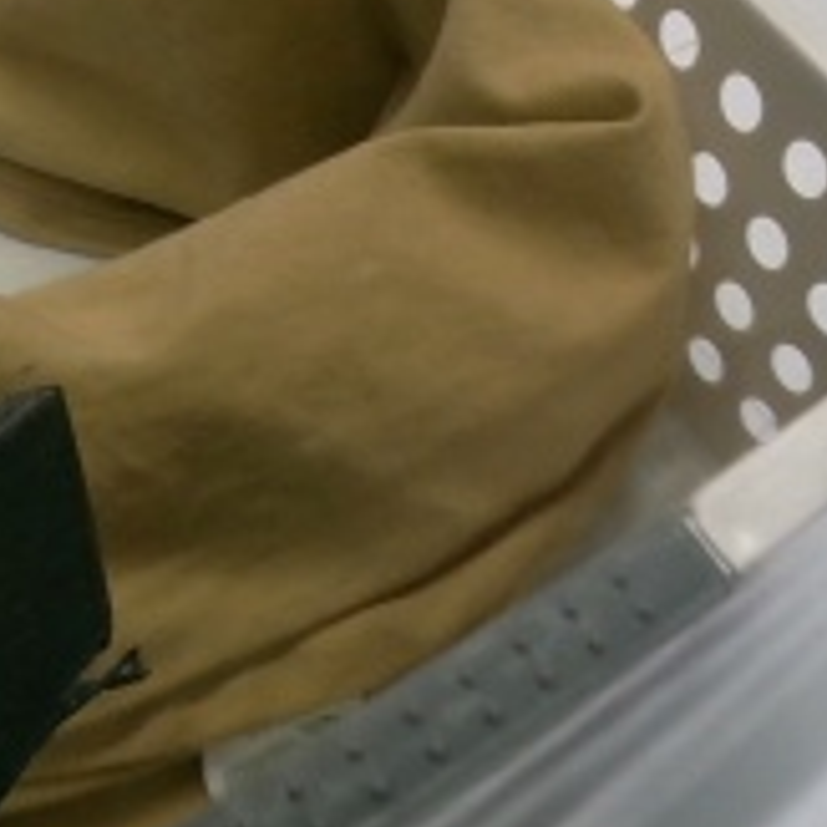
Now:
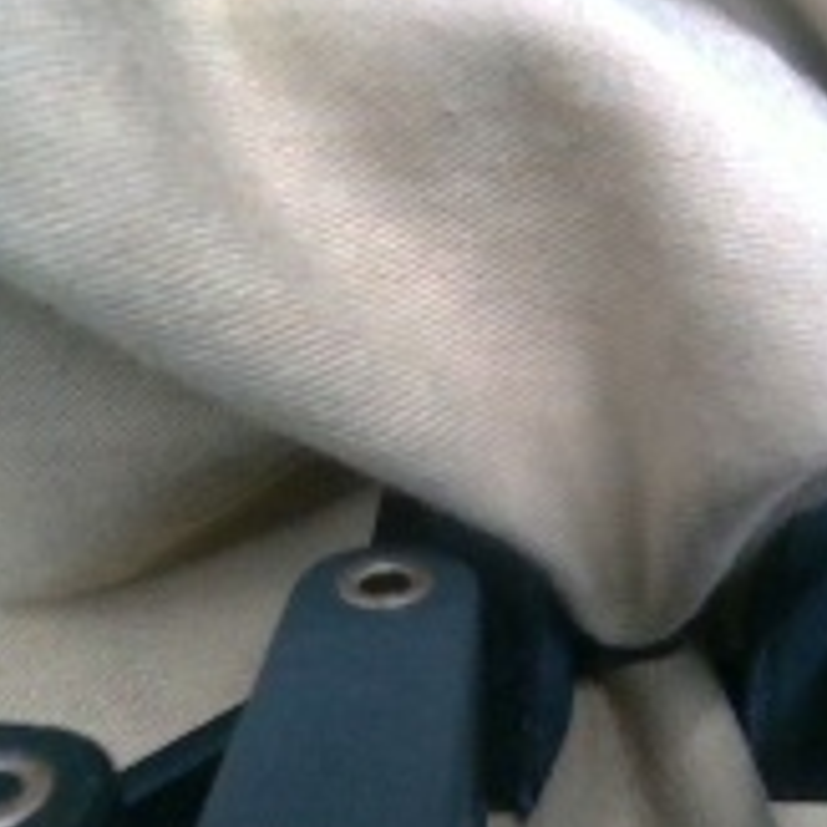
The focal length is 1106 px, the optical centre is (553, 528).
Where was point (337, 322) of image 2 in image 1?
out of view
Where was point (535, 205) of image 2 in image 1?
out of view
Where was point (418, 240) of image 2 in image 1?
out of view
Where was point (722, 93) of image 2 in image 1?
out of view
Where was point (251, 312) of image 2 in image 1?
out of view
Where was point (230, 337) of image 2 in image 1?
out of view
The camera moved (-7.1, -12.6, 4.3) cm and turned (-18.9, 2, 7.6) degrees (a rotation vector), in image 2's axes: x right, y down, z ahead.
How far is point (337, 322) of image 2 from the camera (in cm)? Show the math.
In image 1: out of view, so can't triangulate
Depth by eye ≈ 8.2 cm
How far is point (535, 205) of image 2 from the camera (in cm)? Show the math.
In image 1: out of view, so can't triangulate
Depth by eye ≈ 8.3 cm
